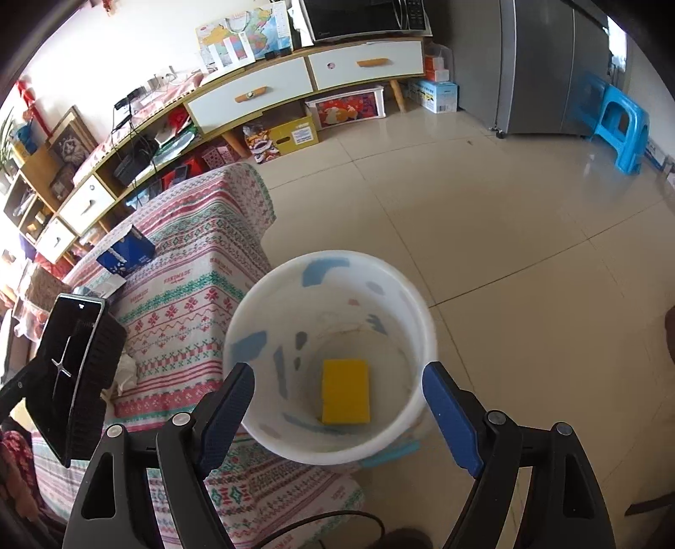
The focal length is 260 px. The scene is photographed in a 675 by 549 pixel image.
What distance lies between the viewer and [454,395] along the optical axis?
0.083 metres

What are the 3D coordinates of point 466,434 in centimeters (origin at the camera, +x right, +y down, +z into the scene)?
(4.0, 4.3, 6.7)

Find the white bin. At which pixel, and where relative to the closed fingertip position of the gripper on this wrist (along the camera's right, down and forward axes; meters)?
(333, 354), offset (-0.010, 0.050, 0.256)

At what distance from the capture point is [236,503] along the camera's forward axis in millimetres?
150

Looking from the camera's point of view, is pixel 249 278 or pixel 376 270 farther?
pixel 249 278

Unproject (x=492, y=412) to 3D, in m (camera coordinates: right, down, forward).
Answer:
(0.051, 0.039, 0.070)

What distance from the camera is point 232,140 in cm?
89.1

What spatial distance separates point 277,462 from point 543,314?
59.3 cm

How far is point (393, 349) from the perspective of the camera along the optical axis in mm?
368

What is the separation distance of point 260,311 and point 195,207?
0.725 ft

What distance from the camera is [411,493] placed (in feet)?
1.191

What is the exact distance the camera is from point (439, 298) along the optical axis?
53.0 cm

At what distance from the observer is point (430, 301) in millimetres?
531

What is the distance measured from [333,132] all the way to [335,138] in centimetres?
6.2

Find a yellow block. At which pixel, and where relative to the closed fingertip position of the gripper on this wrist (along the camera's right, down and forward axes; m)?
(346, 390), offset (0.009, 0.088, 0.203)

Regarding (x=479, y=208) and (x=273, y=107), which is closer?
(x=479, y=208)

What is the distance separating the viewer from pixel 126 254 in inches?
10.48

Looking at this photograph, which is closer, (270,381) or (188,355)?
(188,355)

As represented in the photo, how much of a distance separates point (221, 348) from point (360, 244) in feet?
1.569
